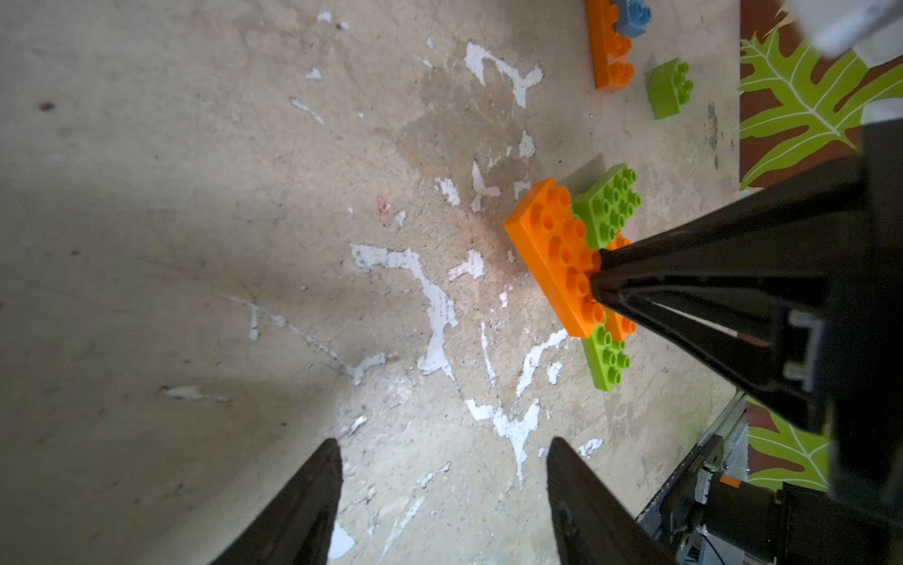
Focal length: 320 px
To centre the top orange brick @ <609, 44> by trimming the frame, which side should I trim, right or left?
Left
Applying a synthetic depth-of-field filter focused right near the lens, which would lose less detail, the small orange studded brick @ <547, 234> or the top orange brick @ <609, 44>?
The small orange studded brick
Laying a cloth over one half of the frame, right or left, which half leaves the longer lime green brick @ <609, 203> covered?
Right
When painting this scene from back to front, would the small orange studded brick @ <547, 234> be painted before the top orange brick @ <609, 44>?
No
